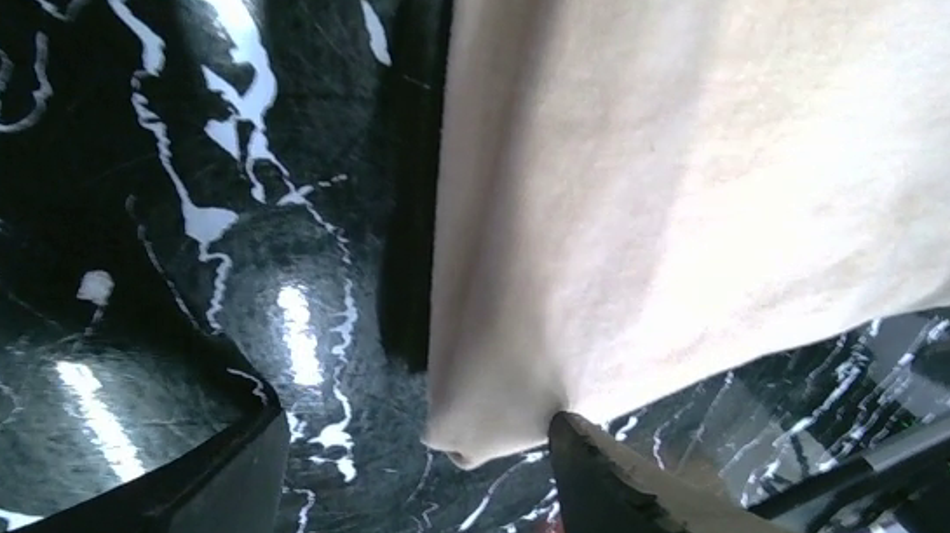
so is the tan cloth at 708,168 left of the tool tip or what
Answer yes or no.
No.
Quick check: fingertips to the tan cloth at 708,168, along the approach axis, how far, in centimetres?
It's 3.2 cm.
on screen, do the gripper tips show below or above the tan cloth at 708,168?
In the picture, the gripper tips are below the tan cloth at 708,168.
